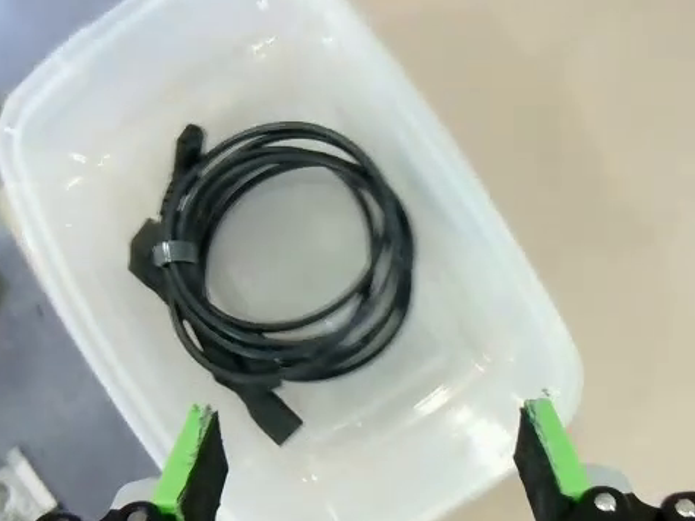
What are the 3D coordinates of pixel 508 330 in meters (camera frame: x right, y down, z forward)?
(0.113, 0.049, 0.362)

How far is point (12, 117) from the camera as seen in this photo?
10.33 inches

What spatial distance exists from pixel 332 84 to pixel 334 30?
100mm

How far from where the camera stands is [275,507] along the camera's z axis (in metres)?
0.321

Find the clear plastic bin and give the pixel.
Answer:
[68,109]

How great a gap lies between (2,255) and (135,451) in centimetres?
66.1

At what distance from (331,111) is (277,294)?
0.132 metres

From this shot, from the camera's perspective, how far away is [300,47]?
1.167ft

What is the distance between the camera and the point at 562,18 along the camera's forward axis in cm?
36.8

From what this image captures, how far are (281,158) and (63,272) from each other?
151mm

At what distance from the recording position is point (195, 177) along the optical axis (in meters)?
0.321

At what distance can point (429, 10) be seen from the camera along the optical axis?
371 mm

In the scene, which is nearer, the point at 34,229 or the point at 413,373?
the point at 34,229

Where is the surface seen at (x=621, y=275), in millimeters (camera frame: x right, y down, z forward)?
(204, 10, 361)

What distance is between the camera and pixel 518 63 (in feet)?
1.207

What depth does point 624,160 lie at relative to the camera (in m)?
0.364
